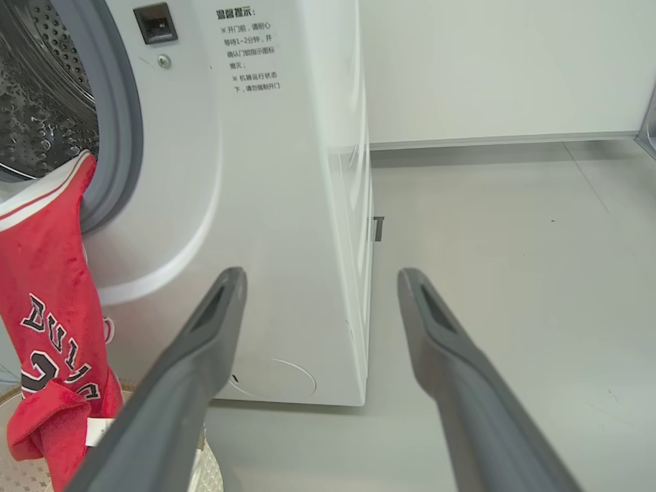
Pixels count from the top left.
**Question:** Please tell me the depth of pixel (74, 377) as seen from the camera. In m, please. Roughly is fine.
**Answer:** 0.31 meters from the camera.

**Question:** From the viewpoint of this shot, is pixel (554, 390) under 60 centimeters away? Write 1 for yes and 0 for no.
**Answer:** 1

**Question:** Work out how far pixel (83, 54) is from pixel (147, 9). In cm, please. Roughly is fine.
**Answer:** About 5 centimeters, straight-line.

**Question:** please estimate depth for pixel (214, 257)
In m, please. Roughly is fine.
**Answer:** It's roughly 0.31 meters from the lens.

